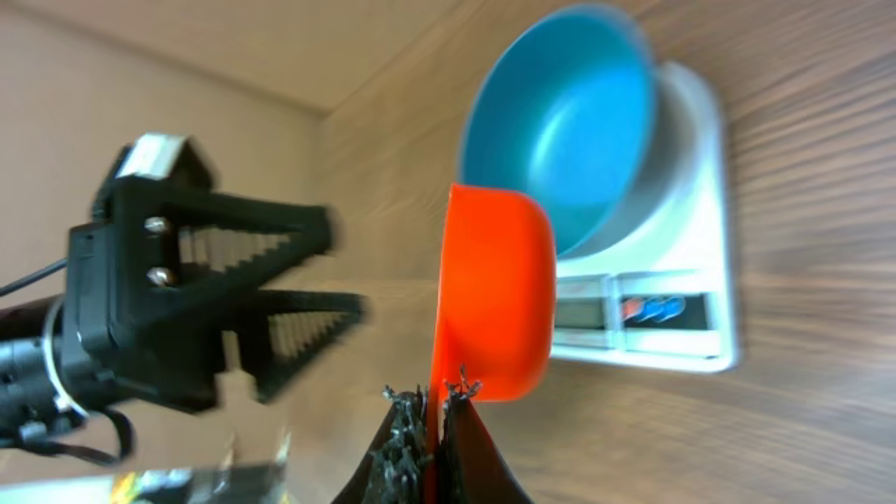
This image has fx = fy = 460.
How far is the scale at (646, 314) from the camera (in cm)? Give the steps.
Real size ~ 20.5 cm
Edges: (643, 366), (666, 63)
Apparent size = sqrt((666 - 643)**2 + (366 - 63)**2) = 304 px
Distance from the camera = focal length * real size / apparent size = 460 * 20.5 / 304 = 31.0 cm
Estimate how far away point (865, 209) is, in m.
0.234
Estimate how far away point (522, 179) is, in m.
0.375
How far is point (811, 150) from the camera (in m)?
0.257
